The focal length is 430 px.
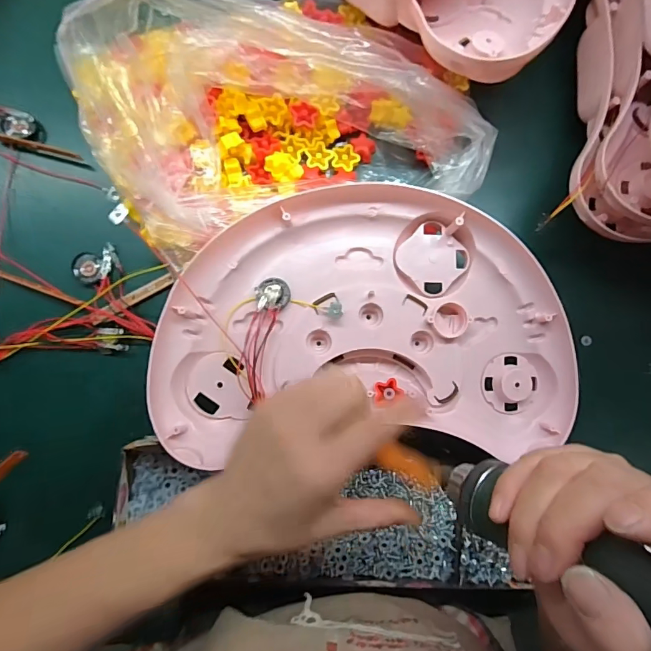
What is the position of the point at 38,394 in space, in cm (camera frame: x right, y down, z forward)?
(-25.0, 6.2, 40.1)

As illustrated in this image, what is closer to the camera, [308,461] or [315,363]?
[308,461]

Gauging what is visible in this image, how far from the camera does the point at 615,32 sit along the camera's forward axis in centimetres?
37.6

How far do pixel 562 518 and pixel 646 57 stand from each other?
38.3cm

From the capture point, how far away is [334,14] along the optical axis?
1.368ft

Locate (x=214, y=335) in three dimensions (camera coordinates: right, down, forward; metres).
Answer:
(-0.093, 0.009, 0.378)

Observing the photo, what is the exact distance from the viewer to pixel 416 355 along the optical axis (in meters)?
0.367

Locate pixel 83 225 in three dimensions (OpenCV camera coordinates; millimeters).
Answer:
(-212, -88, 406)

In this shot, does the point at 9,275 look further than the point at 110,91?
Yes

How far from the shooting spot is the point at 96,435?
0.401 metres

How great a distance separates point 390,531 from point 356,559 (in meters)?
0.036

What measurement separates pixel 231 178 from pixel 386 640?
0.379 metres

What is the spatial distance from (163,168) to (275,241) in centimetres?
11.4

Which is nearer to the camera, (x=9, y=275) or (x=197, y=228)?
(x=197, y=228)

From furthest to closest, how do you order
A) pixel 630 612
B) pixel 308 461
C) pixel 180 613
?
pixel 180 613
pixel 308 461
pixel 630 612

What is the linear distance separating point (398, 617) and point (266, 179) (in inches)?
14.77

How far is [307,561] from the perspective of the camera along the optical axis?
349 millimetres

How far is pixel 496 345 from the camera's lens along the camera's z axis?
37.6 cm

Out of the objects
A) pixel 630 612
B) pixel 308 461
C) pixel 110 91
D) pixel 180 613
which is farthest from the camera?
pixel 180 613

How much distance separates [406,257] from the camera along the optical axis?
14.82 inches

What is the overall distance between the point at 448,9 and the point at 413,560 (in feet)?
1.600

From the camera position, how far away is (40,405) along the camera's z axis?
15.81 inches

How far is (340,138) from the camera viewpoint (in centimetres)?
42.4
